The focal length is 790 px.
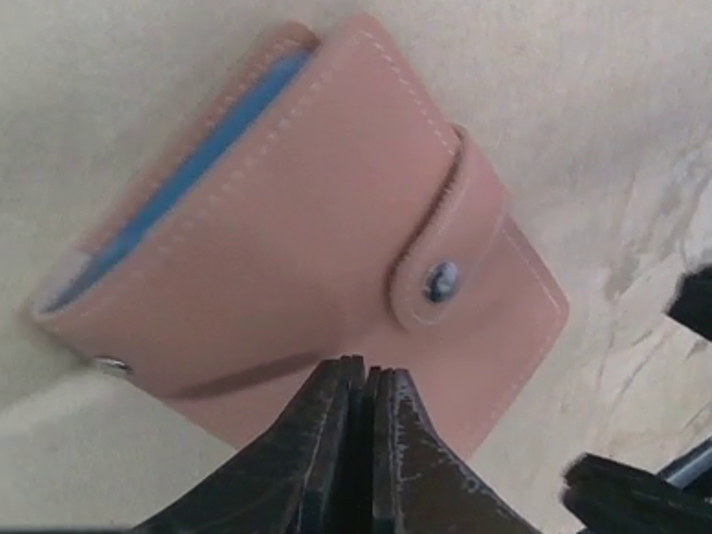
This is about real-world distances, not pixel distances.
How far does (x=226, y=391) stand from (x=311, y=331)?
0.020 m

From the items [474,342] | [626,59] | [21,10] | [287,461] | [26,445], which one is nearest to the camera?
[287,461]

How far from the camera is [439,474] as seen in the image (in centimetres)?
9.0

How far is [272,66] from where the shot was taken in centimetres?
14.8

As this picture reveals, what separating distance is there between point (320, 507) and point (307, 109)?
3.08 inches

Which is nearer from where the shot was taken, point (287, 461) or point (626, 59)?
point (287, 461)

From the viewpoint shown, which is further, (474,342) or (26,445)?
(474,342)

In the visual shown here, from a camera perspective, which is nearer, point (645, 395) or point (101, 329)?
point (101, 329)

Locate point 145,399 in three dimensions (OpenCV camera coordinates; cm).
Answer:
(-4.3, 2.7, 16.5)

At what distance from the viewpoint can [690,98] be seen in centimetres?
23.0

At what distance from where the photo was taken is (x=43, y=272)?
144mm

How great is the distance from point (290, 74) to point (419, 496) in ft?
0.287

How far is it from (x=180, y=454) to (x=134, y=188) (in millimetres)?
62

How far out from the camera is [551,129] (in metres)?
0.201

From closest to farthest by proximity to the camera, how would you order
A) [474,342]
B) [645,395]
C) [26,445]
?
[26,445] < [474,342] < [645,395]

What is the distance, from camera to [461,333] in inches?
7.20

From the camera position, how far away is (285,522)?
0.077m

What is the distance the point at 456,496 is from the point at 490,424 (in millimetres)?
120

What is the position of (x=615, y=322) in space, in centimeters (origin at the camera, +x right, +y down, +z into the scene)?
(8.5, 1.8, 25.1)

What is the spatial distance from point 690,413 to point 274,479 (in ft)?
0.856

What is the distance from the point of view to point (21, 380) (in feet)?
0.489

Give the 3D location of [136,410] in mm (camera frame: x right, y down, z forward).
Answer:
(-44, 29, 165)

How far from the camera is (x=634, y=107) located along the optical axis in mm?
217
